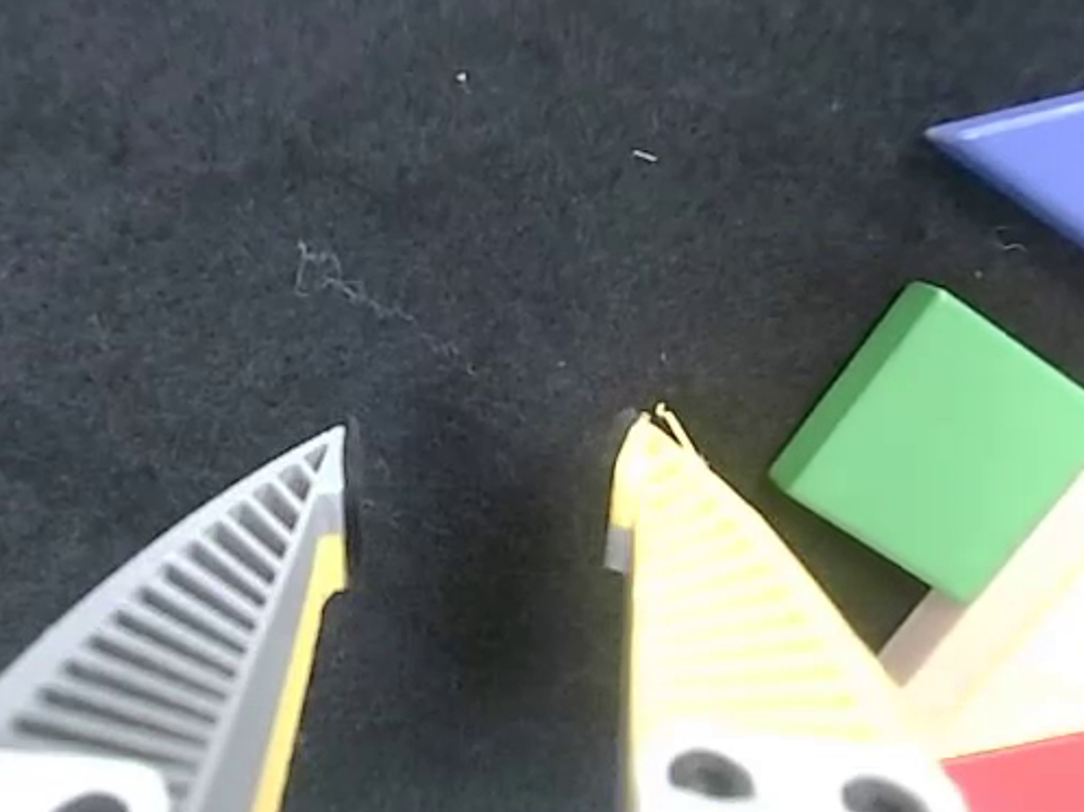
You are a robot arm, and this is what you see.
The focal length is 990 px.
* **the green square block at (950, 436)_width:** 3.5 cm.
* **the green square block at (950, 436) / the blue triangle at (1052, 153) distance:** 4.1 cm.
